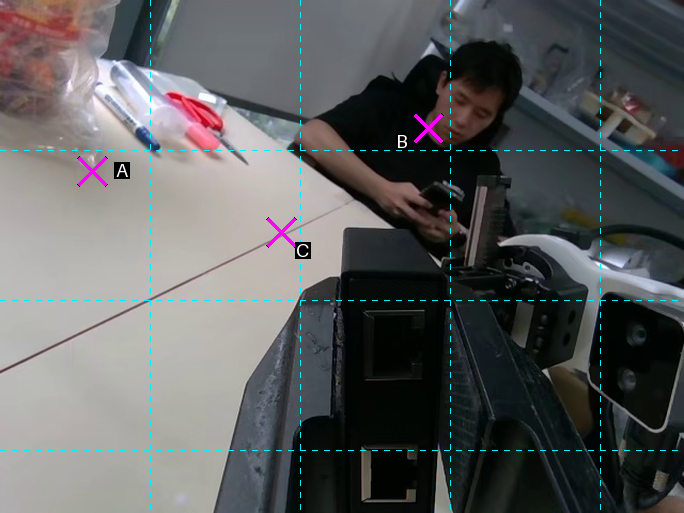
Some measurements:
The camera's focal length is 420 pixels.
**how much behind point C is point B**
64.6 cm

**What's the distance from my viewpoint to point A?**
32.6 cm

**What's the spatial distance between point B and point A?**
91.6 cm

